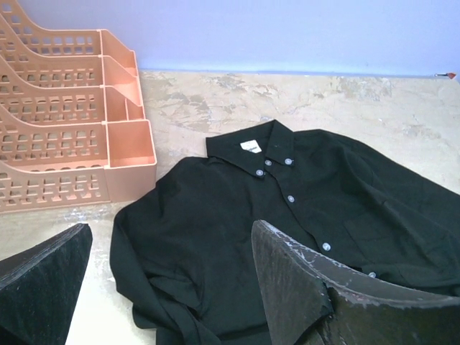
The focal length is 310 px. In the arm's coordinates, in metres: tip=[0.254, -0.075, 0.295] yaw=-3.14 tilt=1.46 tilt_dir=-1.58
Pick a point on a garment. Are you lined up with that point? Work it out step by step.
Garment: at (307, 180)
Going straight down, the gripper lands at: (158, 328)
Offset right in the image ~ 0.238 m
Offset up in the image ~ 0.237 m
Image right, in the arm's axes = (cos(yaw), sin(yaw)) = (cos(-3.14), sin(-3.14)) = (-1.000, -0.002)
Image up, in the arm's axes = (-sin(yaw), cos(yaw)) = (0.002, -1.000)
Move = offset right * image right + offset up * image up = 0.238 * (-1.000, -0.002) + 0.237 * (0.002, -1.000) = (-0.238, -0.237) m
Target = tip + move = (0.254, -0.075) + (-0.238, -0.237) = (0.016, -0.312) m
Length of the move = sqrt((-0.238)**2 + (-0.237)**2) = 0.336 m
Lined up (within 0.02 m)? 0.336 >= 0.02, so no
